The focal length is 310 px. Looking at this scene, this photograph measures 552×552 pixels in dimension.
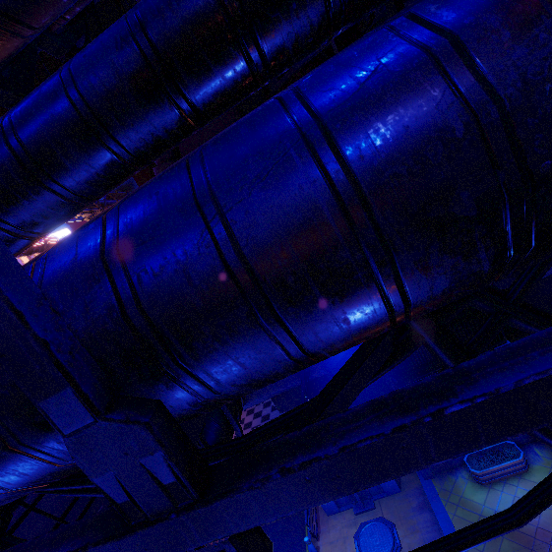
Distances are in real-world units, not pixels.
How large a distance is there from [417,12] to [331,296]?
1.13m

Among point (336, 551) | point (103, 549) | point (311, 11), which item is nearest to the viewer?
point (103, 549)

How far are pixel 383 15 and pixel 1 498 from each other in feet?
56.4

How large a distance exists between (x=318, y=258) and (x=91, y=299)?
1.00 m

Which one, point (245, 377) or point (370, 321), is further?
point (245, 377)

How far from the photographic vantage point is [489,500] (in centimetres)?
1316

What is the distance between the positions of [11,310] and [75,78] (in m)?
1.48

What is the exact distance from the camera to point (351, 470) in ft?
3.64

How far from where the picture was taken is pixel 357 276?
1.22m

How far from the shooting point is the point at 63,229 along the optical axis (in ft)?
198

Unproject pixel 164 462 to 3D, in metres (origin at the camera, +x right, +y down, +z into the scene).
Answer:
(-0.43, 0.72, 1.18)

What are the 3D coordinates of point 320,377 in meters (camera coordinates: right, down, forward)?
(2.04, 4.74, 14.56)

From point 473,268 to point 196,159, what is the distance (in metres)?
1.25

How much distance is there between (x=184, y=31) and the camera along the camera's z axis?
1682mm

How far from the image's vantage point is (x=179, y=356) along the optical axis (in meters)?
1.34

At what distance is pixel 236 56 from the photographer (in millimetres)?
1782

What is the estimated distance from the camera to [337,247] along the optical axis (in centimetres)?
119

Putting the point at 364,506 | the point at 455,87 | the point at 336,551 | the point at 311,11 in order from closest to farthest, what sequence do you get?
the point at 455,87, the point at 311,11, the point at 336,551, the point at 364,506

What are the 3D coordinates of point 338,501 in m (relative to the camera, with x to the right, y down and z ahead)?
(3.23, 11.62, 15.88)

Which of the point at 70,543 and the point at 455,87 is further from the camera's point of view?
the point at 70,543

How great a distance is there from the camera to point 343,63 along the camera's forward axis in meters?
1.30

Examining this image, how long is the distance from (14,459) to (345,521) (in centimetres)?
1839

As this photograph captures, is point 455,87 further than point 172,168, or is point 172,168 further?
point 172,168
